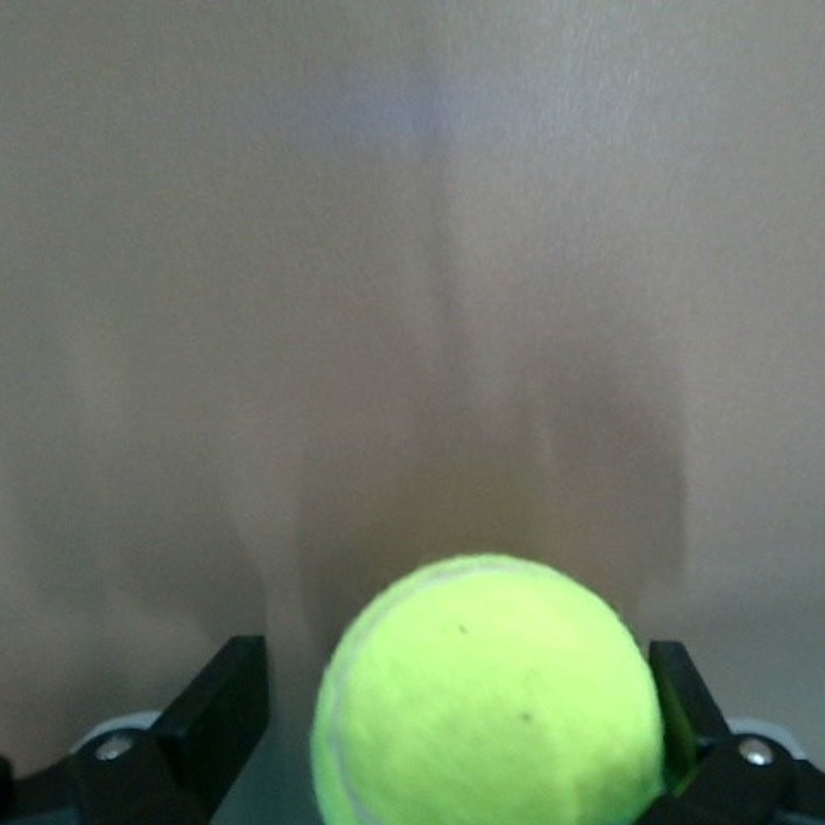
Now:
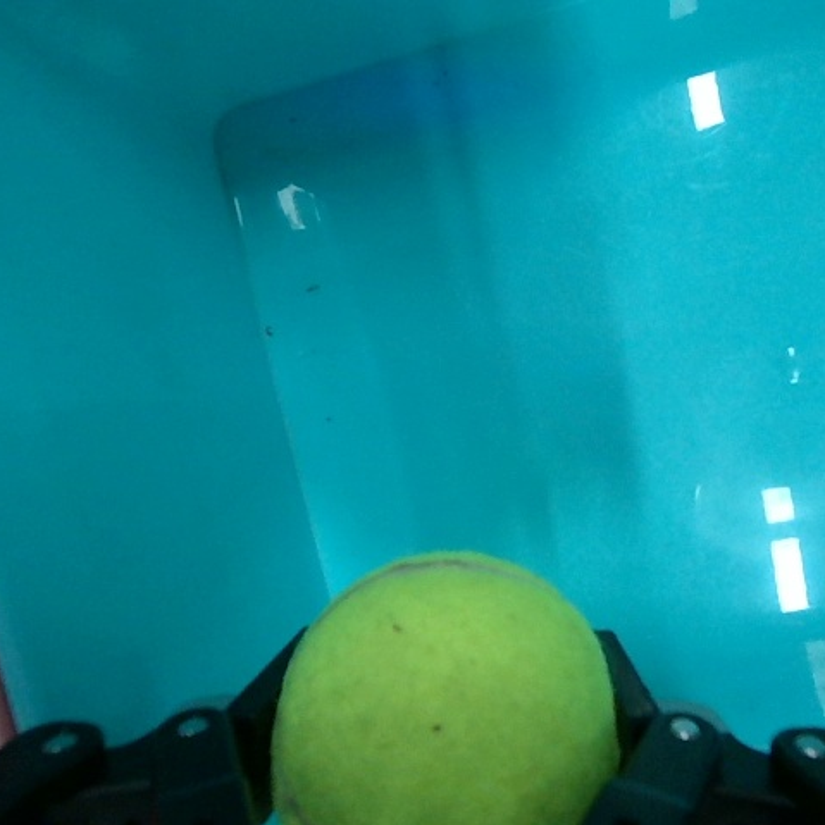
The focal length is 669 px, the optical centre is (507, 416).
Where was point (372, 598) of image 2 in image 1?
moved
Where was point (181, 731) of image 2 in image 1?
on the gripper
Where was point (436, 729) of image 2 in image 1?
moved
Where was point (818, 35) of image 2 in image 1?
out of view
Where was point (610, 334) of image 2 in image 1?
out of view
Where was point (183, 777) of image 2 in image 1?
on the gripper
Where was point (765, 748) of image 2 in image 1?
on the gripper
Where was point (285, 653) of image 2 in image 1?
on the gripper
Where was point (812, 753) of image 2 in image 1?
on the gripper
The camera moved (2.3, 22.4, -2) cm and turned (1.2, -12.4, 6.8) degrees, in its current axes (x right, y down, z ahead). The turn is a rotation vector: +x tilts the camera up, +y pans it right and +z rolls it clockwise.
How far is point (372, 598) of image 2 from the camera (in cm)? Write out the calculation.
Match in image 1: it moved, so can't triangulate
Depth by eye ≈ 11.3 cm
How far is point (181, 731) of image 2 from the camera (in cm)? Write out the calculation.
Match in image 1: it moves with the camera, so can't triangulate
Depth by eye ≈ 11.2 cm
